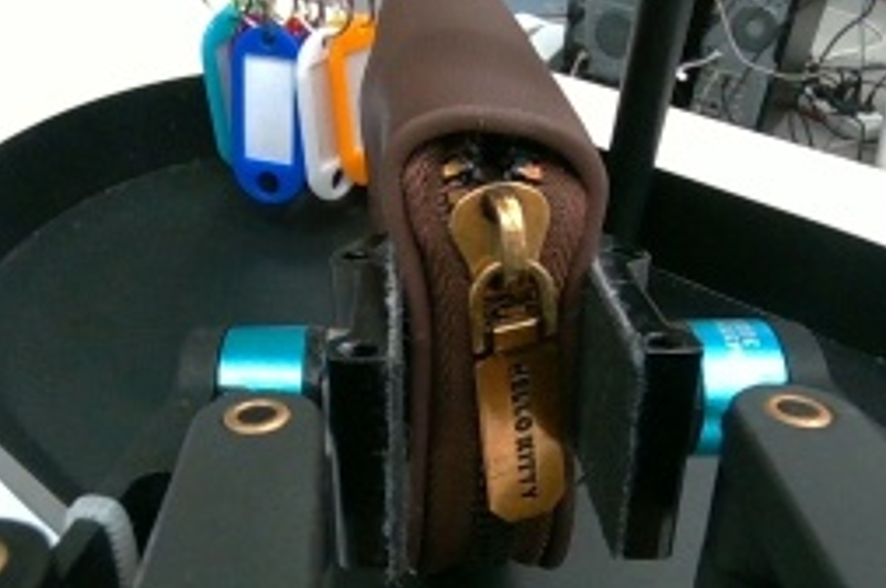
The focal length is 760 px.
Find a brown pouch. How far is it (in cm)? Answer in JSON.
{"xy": [488, 187], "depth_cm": 9.4}
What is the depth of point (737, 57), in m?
1.375
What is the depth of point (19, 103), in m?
0.297
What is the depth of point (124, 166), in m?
0.242
